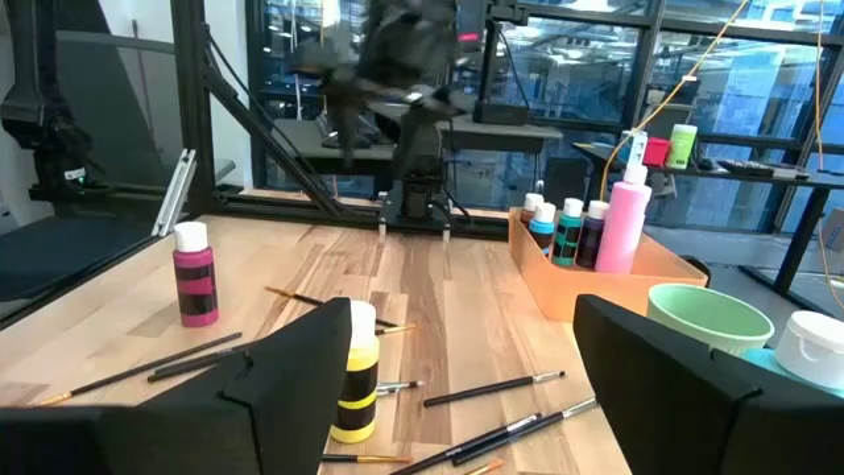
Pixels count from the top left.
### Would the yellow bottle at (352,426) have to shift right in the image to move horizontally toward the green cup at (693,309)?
yes

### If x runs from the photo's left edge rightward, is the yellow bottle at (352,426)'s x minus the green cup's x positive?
no

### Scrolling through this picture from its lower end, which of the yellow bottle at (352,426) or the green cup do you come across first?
the yellow bottle

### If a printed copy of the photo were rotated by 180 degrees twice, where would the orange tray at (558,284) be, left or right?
right

